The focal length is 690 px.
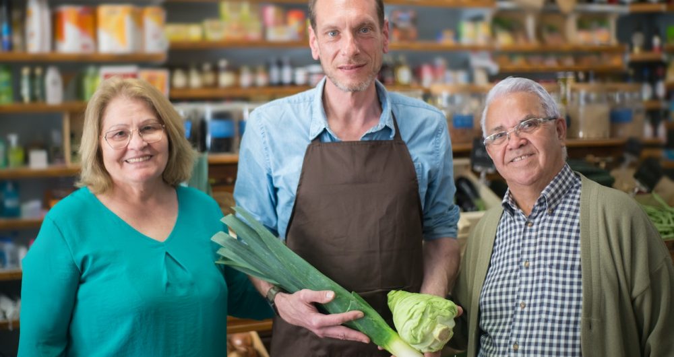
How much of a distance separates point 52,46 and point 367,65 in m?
3.98

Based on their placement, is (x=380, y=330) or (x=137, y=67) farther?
(x=137, y=67)

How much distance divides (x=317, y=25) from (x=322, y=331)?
2.70 feet

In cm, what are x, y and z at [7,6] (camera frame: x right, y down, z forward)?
(-241, -126, 503)

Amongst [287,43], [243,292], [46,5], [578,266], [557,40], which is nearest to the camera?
[578,266]

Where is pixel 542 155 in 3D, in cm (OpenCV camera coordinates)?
(53, -6, 177)

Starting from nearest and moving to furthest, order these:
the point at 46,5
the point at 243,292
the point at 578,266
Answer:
the point at 578,266, the point at 243,292, the point at 46,5

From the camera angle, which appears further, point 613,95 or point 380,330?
point 613,95

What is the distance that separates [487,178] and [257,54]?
11.2ft

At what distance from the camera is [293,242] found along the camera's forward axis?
1960mm

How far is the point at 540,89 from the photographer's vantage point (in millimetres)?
1827

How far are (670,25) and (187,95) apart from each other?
5.85 meters

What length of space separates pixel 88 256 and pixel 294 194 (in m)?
0.57

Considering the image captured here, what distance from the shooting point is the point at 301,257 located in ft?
6.20

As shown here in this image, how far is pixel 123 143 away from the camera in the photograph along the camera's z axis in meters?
1.79

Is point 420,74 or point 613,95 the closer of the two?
point 613,95

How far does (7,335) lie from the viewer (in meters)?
2.38

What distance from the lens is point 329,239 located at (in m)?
1.92

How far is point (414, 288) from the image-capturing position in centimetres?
196

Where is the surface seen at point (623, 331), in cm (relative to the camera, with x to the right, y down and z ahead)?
(70, 37, 169)

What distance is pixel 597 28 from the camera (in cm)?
802

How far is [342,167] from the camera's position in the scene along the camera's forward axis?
1.94 metres

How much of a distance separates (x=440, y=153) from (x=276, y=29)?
4684 millimetres
